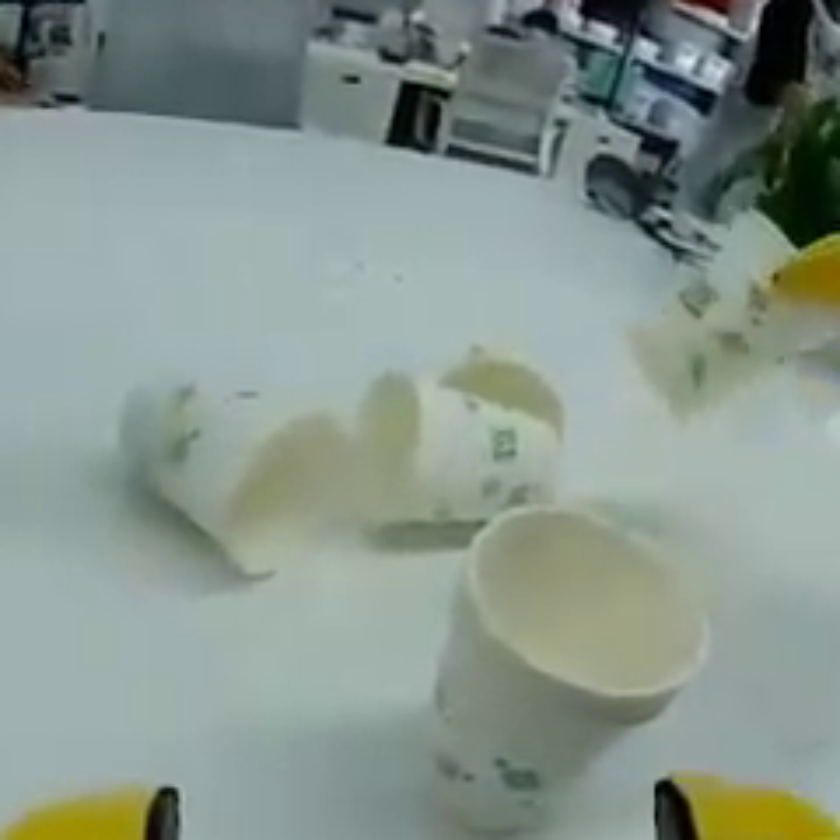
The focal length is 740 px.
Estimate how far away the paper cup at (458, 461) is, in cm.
33.4
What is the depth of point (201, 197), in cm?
70.8
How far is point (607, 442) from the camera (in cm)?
48.5
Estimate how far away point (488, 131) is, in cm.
297.7
